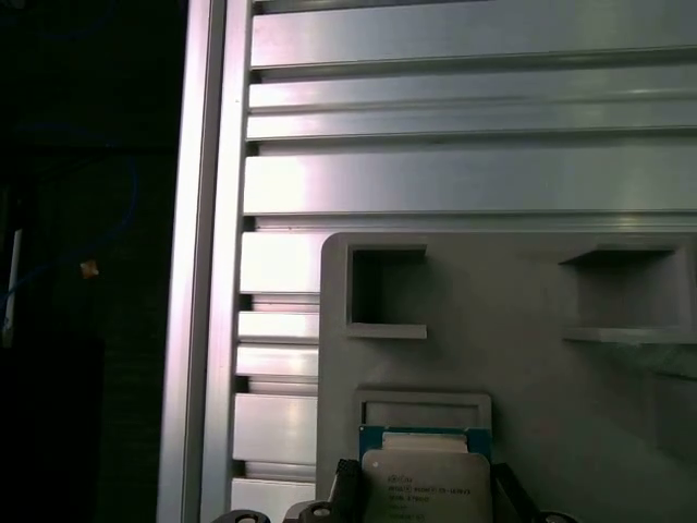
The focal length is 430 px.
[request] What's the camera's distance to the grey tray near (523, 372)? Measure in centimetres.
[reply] 19 cm.
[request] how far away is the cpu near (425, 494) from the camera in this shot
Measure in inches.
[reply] 5 in.
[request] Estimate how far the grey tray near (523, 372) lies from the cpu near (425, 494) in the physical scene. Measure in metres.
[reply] 0.08 m.
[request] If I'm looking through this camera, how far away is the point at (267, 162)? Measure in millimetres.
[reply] 212 mm.
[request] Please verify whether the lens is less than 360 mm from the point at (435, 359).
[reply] Yes.
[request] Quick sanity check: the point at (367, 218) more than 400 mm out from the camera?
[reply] No.
